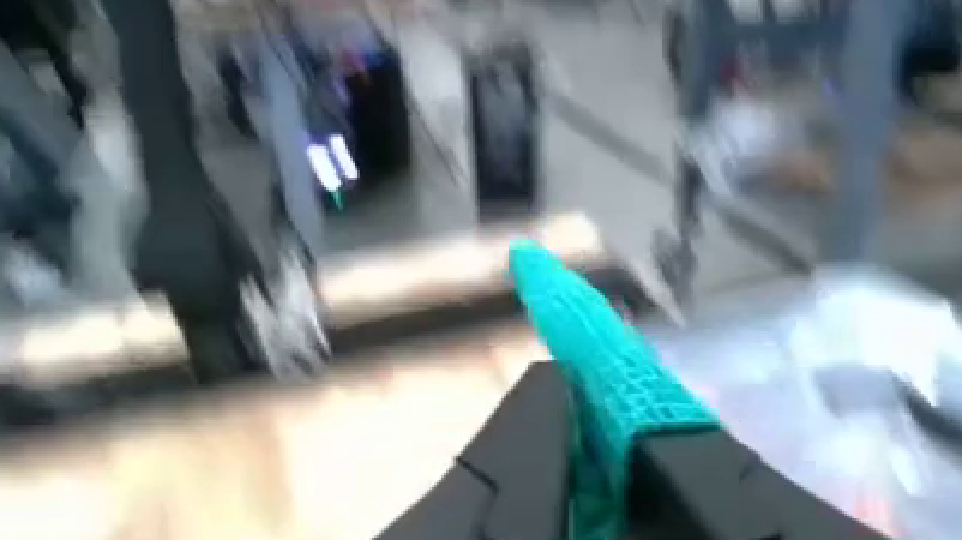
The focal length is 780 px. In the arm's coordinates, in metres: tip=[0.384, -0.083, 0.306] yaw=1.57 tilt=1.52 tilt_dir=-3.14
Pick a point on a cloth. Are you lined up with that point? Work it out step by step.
Cloth: pixel (634, 399)
Where the gripper would land, going straight down: (579, 405)
Gap right in the image ≈ 0.005 m
Gap up in the image ≈ -0.017 m
Image right, in the arm's axes = (cos(yaw), sin(yaw)) = (cos(1.57), sin(1.57)) = (0.001, 1.000)
Image up, in the arm's axes = (-sin(yaw), cos(yaw)) = (-1.000, 0.001)
Move = gap right × image right + gap up × image up = 0.005 × (0.001, 1.000) + (-0.017) × (-1.000, 0.001) = (0.017, 0.005) m
Target = tip + move = (0.384, -0.083) + (0.017, 0.005) = (0.401, -0.078) m
Distance to move = √(0.017² + 0.005²) = 0.018 m
Lined up (within 0.02 m)? 0.018 < 0.02, so yes
